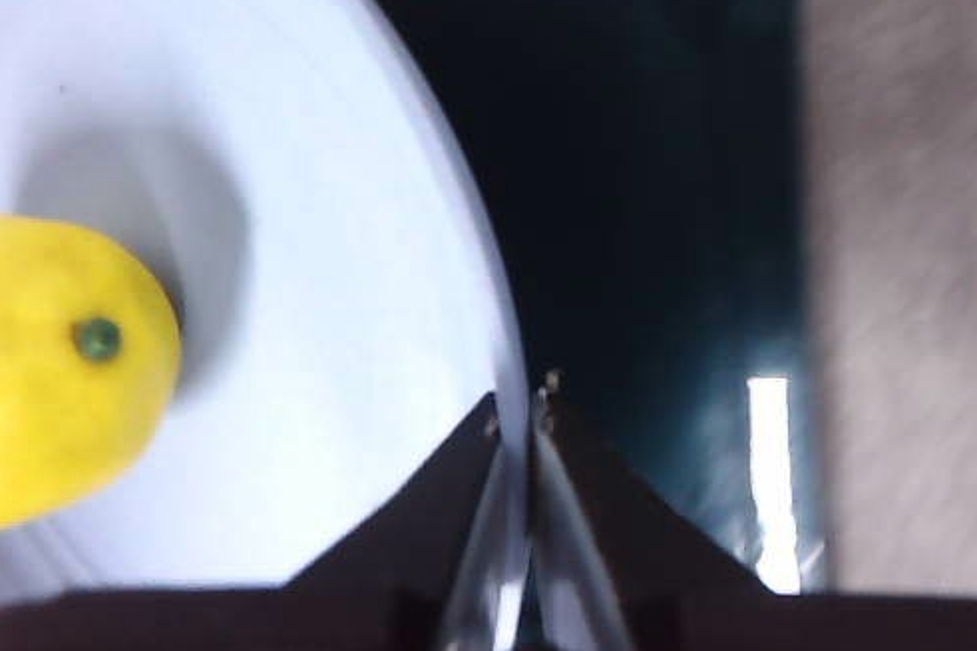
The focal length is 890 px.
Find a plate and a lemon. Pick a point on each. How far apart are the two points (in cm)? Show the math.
Plate: pixel (122, 46), depth ≈ 16.9 cm
Lemon: pixel (24, 335), depth ≈ 15.8 cm
Difference across the image ≈ 5.4 cm
Depth difference = 16.9 - 15.8 = 1.1 cm
Distance = √(difference across the image² + depth difference²) = √(5.4² + 1.1²) = 5.5 cm
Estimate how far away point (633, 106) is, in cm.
15.5
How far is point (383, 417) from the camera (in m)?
0.162
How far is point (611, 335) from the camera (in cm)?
16.5
